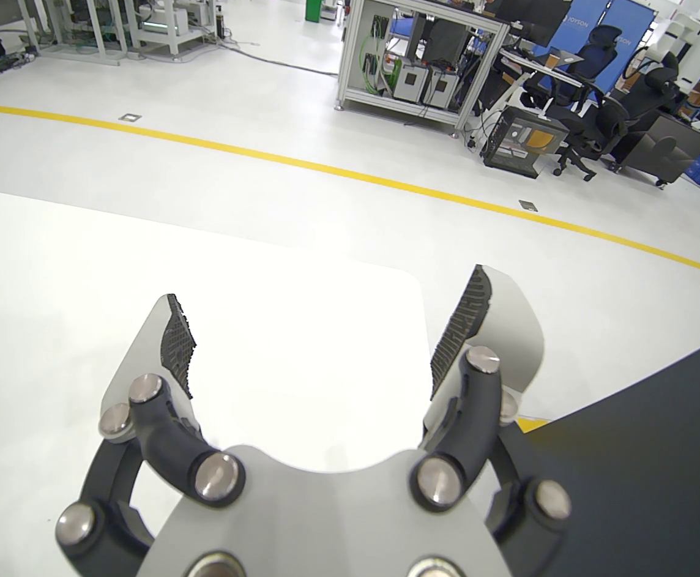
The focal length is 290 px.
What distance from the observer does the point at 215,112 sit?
218.1cm

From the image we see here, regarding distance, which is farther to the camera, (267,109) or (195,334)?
(267,109)

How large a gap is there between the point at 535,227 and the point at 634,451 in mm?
1676

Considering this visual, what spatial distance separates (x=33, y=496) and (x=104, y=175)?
1.874 meters

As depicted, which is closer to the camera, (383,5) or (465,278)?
(465,278)

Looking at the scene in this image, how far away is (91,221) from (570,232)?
8.144ft

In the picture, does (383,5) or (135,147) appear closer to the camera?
(135,147)

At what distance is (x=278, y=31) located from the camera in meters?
4.437

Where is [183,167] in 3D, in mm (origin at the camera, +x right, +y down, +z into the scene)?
(-998, -713, 1647)

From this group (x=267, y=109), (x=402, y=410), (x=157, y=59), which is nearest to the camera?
(x=402, y=410)

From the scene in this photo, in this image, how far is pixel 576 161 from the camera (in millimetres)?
2709

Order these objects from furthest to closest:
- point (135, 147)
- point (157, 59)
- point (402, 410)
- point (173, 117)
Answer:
1. point (157, 59)
2. point (173, 117)
3. point (135, 147)
4. point (402, 410)

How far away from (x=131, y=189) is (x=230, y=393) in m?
1.686

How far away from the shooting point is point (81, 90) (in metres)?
2.116

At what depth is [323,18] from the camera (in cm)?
594.0

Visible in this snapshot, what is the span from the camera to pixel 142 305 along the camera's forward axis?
1.083 feet

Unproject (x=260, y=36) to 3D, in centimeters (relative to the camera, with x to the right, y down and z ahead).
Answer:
(-134.3, -374.1, 404.7)

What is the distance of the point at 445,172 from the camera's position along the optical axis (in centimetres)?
218.9

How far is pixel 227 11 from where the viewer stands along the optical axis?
4.685 meters

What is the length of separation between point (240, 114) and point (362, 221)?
1.531 meters

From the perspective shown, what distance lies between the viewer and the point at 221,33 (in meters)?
3.523

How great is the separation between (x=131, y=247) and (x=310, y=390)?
0.313 m

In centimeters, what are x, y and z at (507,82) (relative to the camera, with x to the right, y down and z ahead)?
(131.1, -171.8, 237.6)
